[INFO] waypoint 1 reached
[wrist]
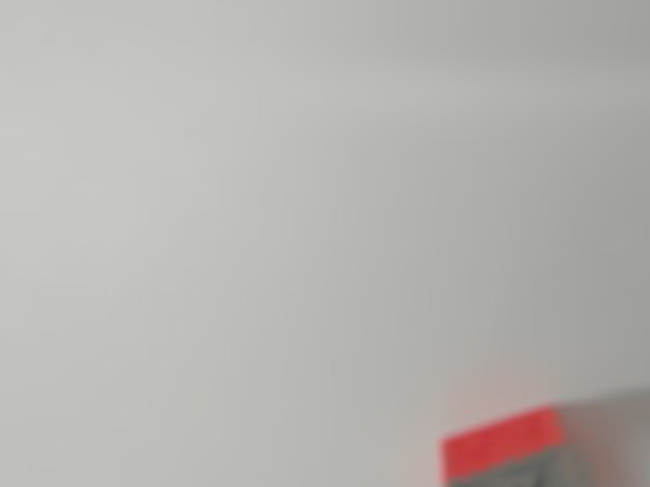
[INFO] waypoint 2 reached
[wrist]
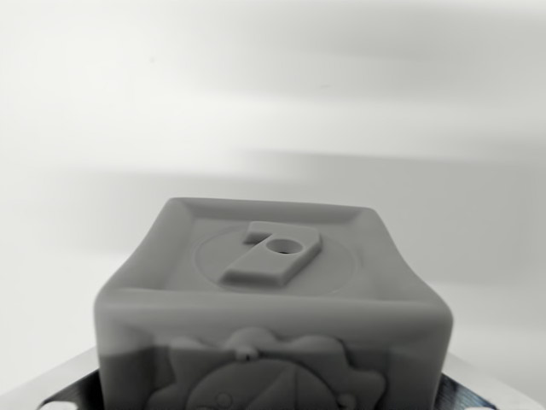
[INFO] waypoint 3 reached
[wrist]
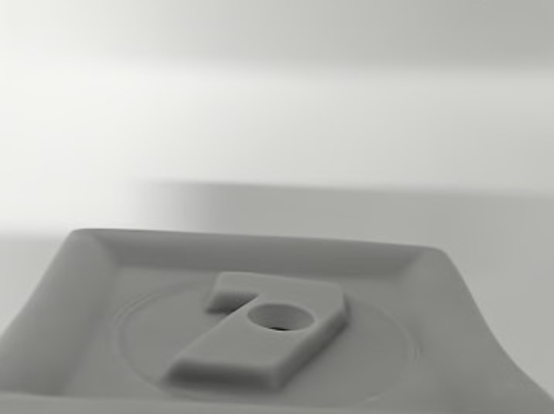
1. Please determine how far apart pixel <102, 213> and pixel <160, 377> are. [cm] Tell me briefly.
I get 7.1cm.
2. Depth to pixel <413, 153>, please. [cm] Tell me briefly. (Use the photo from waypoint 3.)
Depth: 14.3cm.
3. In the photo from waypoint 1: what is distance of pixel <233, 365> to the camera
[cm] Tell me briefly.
Pixel <233, 365> sits about 48.3cm away.
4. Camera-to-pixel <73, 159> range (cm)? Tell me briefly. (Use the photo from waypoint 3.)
Close to 14.3cm.
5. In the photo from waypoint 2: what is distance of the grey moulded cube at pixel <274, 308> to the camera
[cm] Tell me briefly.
It's about 6.9cm away.
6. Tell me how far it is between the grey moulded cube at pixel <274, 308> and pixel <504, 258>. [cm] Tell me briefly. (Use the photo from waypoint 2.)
About 16.6cm apart.
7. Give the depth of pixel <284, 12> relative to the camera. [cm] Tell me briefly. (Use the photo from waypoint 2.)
It's roughly 17.0cm from the lens.
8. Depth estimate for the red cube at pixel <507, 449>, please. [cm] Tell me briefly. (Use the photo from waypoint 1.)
Somewhere near 44.8cm.
